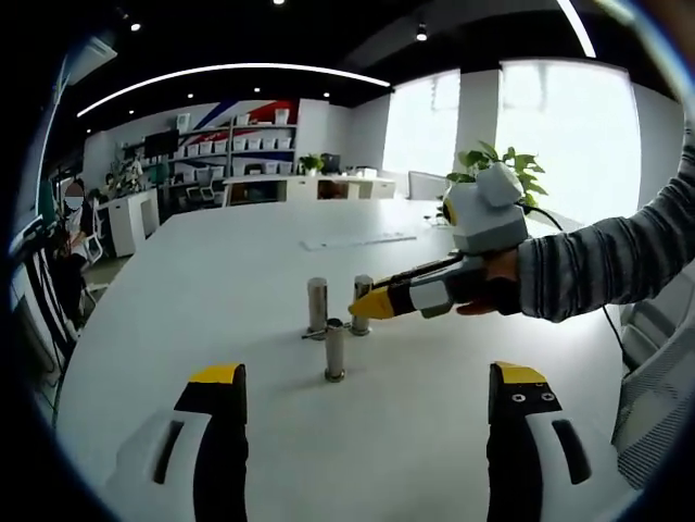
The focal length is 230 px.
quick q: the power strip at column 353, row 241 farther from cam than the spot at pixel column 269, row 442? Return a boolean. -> True
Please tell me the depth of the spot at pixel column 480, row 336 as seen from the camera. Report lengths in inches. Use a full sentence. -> Measured from the camera, the spot at pixel column 480, row 336 is 9.8 inches away.
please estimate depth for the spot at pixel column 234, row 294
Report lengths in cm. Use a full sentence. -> The spot at pixel column 234, row 294 is at a depth of 28.7 centimetres.
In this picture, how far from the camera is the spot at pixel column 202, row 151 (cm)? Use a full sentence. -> Seen from the camera, the spot at pixel column 202, row 151 lies at a depth of 357.2 centimetres.
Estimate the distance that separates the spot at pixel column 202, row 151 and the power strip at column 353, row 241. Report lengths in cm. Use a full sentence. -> The straight-line distance between the spot at pixel column 202, row 151 and the power strip at column 353, row 241 is 513.0 centimetres.
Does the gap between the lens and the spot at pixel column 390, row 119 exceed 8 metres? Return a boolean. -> False
